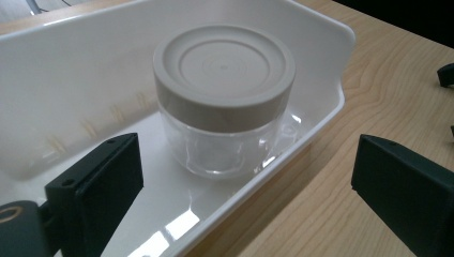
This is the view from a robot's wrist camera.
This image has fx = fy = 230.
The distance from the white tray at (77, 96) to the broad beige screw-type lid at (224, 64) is 11.7 cm.
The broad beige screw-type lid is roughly 7.2 cm across.
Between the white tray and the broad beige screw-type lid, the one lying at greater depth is the white tray.
